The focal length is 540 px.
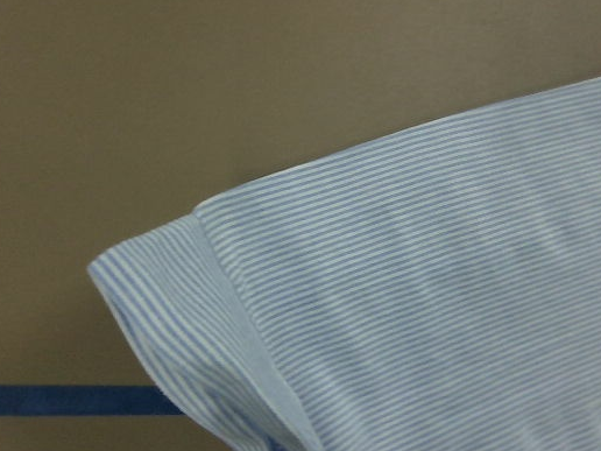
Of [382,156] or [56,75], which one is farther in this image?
[382,156]

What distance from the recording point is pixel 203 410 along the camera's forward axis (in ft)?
0.547

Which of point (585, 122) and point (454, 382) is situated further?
point (585, 122)

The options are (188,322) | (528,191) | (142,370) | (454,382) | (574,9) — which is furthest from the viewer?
(574,9)

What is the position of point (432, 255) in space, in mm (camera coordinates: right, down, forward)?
(54, 12, 222)

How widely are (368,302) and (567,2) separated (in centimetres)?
17.3

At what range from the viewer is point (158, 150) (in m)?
0.200

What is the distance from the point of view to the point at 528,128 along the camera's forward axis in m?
0.242

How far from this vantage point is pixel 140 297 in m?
0.164

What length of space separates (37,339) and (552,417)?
204 mm

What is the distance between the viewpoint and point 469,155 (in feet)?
0.764

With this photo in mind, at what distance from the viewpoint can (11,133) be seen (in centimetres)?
18.7

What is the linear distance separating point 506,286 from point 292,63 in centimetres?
12.7

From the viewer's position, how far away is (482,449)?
0.215 meters

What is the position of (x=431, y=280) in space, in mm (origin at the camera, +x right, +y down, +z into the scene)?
(53, 22, 221)

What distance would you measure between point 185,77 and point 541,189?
158 mm

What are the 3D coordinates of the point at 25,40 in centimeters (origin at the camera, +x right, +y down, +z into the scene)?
(-9.9, -6.7, 19.2)

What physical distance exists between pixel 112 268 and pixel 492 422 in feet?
0.521

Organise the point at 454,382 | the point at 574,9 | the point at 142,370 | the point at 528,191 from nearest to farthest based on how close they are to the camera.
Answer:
1. the point at 142,370
2. the point at 454,382
3. the point at 528,191
4. the point at 574,9

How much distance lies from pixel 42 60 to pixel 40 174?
0.042 metres

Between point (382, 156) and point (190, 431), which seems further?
point (382, 156)

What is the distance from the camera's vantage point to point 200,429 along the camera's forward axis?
7.54 inches

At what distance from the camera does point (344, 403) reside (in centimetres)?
20.2
